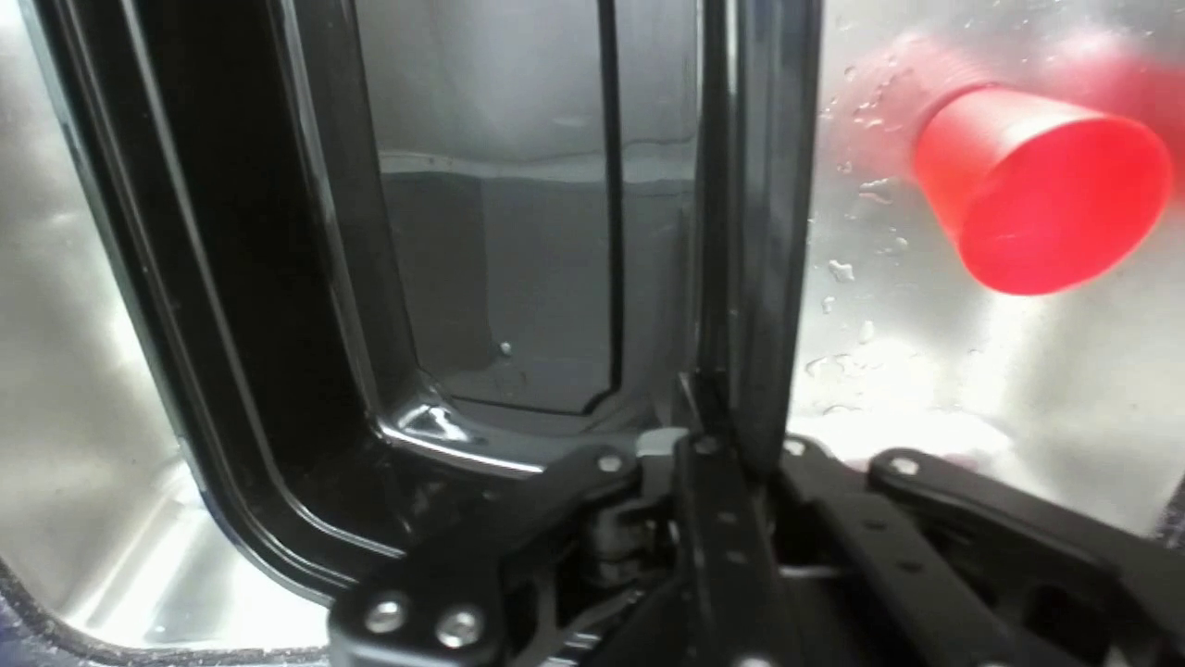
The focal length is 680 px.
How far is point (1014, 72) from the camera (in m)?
0.310
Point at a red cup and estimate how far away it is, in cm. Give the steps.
Pixel: (1042, 172)
Endpoints: (1013, 293), (1059, 102)
Apparent span = sqrt((1059 - 1013)^2 + (293 - 102)^2) = 196 px
True span ≈ 7.4 cm
Distance from the camera = focal length * true span / apparent span = 680 * 7.4 / 196 = 25.7 cm
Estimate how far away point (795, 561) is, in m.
0.113
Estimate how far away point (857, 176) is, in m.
0.340
